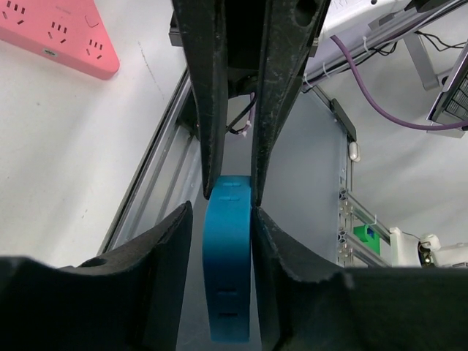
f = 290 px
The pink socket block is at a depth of 13.5 in.
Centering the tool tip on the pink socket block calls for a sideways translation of 7.9 in to the left.
